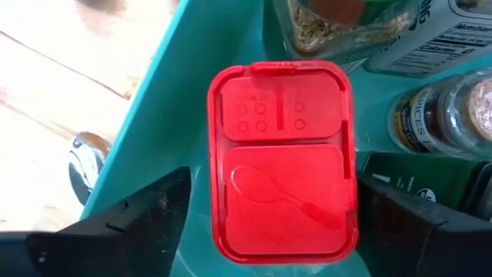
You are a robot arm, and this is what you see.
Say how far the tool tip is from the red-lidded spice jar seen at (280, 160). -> ~3.1 cm.
